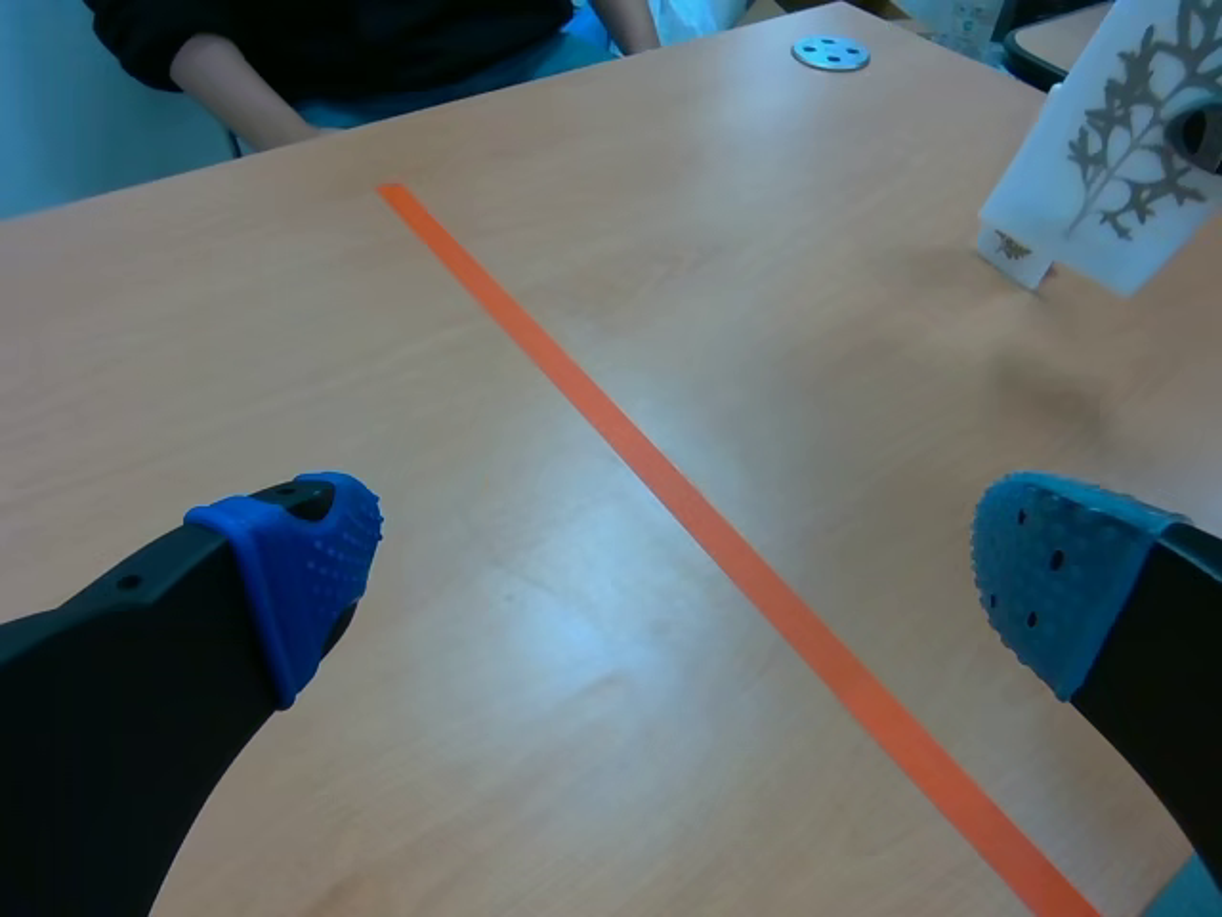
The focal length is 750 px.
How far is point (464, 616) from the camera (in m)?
0.339
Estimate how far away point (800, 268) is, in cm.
51.4
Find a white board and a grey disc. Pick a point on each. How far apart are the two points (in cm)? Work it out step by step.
White board: at (1127, 144), depth ≈ 36.3 cm
Grey disc: at (829, 54), depth ≈ 74.0 cm
Difference in the image plane ≈ 25.9 cm
Depth difference = 74.0 - 36.3 = 37.7 cm
Total distance = sqrt(difference in the image plane^2 + depth difference^2) = sqrt(25.9^2 + 37.7^2) = 45.7 cm
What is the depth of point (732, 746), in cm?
30.6
